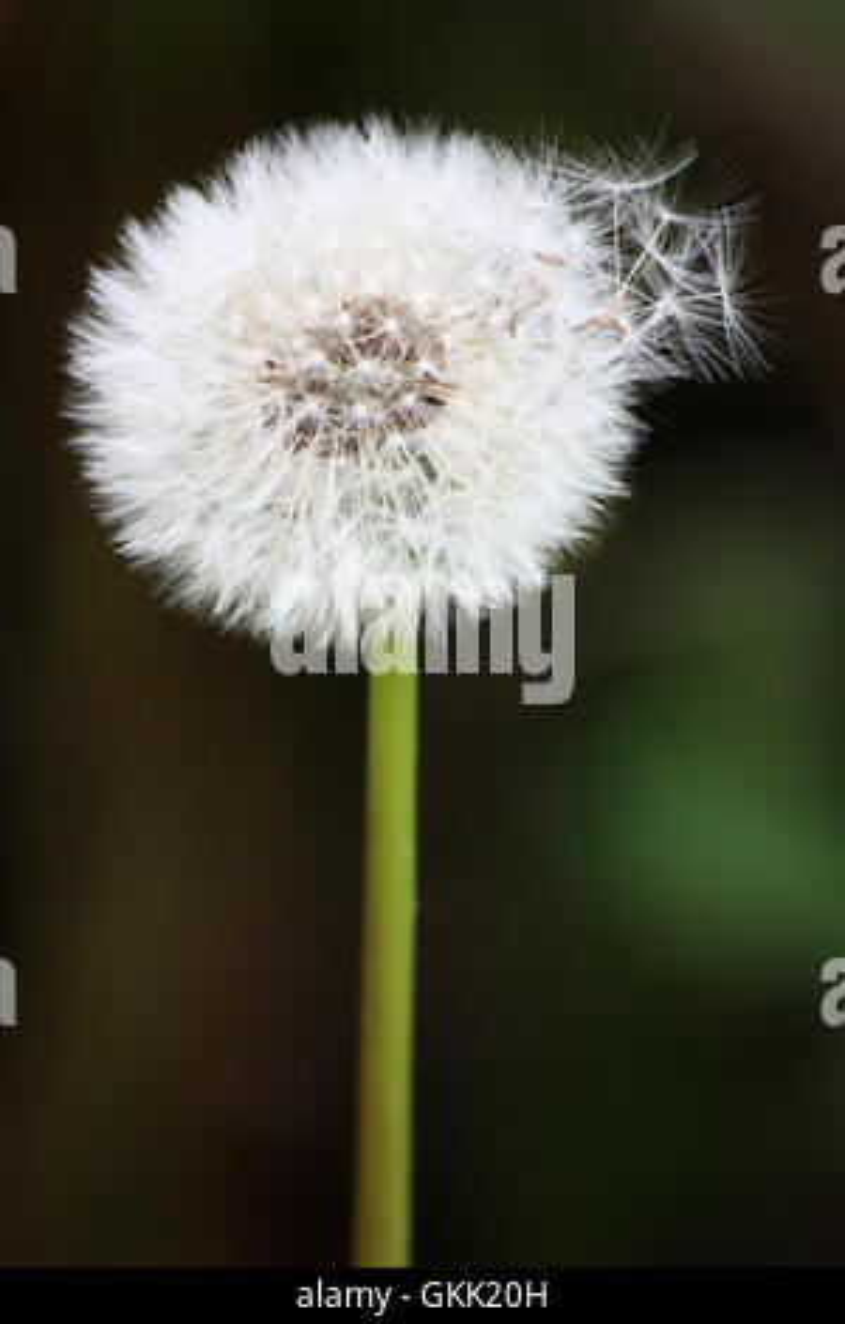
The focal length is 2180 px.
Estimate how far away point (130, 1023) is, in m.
0.244
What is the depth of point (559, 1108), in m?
0.228
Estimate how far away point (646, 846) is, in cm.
22.3
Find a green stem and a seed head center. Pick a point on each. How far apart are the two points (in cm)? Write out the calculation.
Green stem: pixel (387, 978), depth ≈ 17.5 cm
Seed head center: pixel (359, 376), depth ≈ 17.1 cm
Difference across the image ≈ 4.8 cm
Depth difference = 17.5 - 17.1 = 0.4 cm
Total distance = √(difference across the image² + depth difference²) = √(4.8² + 0.4²) = 4.8 cm
